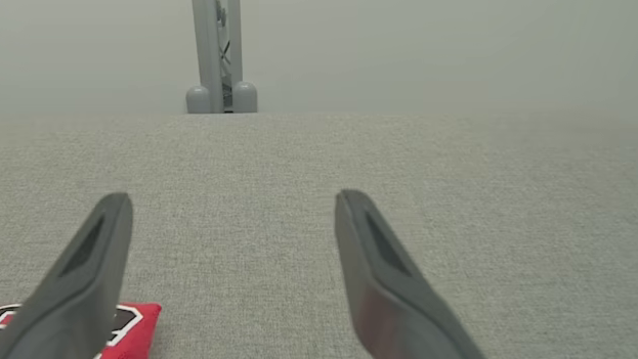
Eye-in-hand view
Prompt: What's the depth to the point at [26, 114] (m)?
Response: It's roughly 0.748m from the lens.

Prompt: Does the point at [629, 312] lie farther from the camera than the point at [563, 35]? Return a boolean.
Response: false

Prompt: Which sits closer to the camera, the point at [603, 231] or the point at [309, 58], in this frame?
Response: The point at [603, 231], by the look of it.

